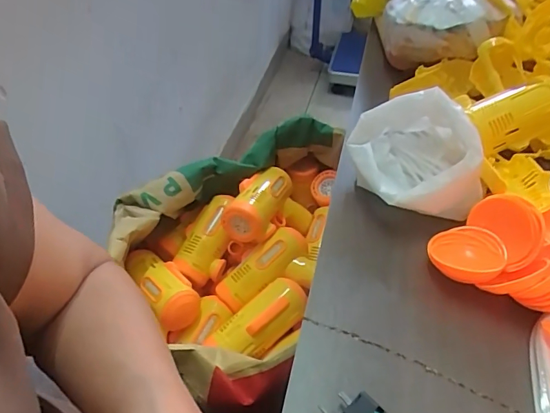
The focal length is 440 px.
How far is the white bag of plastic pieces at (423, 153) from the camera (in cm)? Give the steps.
Edge pixels: (346, 146), (482, 147)
Physical span ~ 13.0 cm
Span in the image = sqrt((482 - 346)**2 + (147 - 146)**2) = 136 px
Depth = focal length * physical span / span in the image = 440 * 13.0 / 136 = 42.1 cm
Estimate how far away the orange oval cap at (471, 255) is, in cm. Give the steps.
Edge pixels: (427, 254), (507, 254)
Physical span ~ 6.7 cm
Span in the image = 507 - 427 = 80 px
Depth = focal length * physical span / span in the image = 440 * 6.7 / 80 = 36.9 cm
